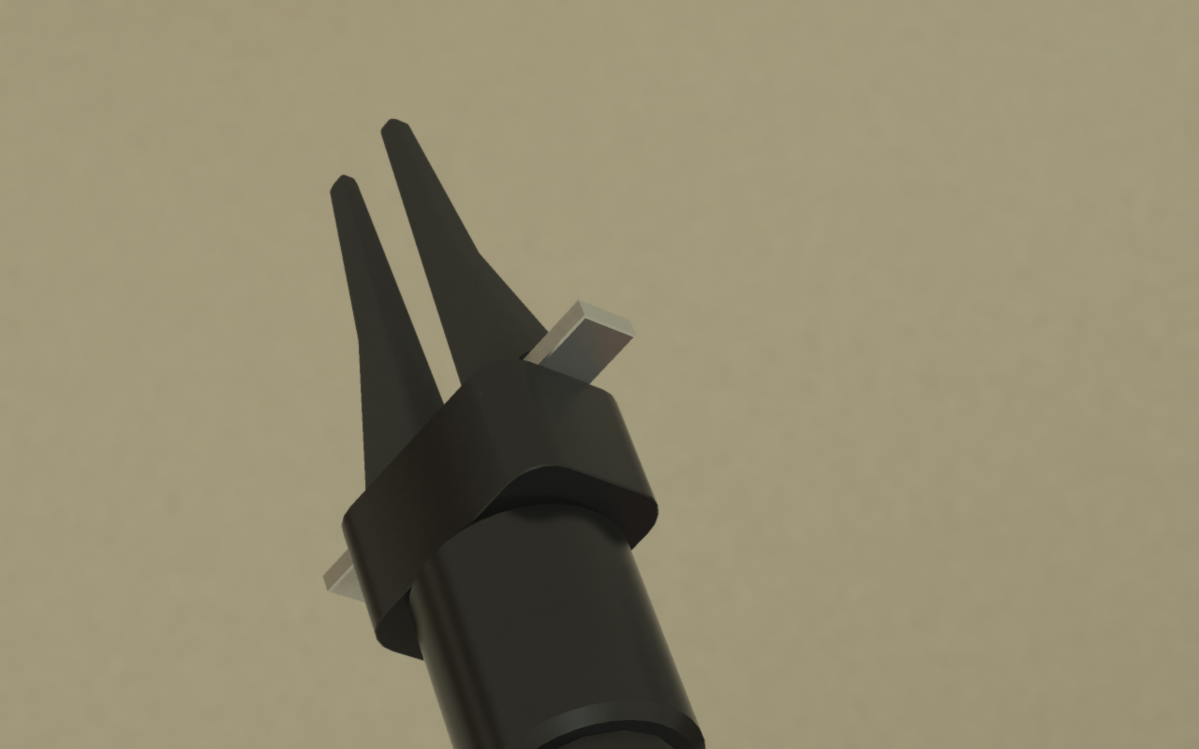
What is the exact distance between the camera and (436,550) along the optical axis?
82.2cm

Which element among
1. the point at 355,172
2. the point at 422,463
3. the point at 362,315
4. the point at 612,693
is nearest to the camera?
the point at 612,693

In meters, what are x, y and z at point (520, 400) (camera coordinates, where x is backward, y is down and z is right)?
(-0.822, 0.006, -0.018)

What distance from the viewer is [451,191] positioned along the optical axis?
6.762 feet

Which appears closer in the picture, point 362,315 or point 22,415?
point 362,315

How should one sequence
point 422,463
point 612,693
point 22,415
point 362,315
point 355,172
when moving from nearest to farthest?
point 612,693, point 422,463, point 362,315, point 22,415, point 355,172

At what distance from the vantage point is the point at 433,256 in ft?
2.903

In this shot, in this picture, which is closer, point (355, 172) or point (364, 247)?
point (364, 247)

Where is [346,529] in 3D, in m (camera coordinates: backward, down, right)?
(-0.853, 0.037, -0.060)

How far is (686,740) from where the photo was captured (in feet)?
2.584

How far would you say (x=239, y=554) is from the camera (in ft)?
6.227

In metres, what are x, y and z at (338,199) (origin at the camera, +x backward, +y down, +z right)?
(-0.928, -0.045, -0.067)

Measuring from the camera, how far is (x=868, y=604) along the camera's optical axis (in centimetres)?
194.4

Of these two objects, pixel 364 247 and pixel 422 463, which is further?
pixel 364 247

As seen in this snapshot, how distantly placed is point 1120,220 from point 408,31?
43.7 cm

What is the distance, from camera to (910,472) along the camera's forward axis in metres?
2.000

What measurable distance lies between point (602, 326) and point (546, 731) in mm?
107

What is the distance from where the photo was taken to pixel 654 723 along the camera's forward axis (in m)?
0.780

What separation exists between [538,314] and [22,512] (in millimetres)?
317

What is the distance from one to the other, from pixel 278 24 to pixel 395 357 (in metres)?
1.251

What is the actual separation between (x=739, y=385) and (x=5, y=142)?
43.7 cm

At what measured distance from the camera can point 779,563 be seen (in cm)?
195.0
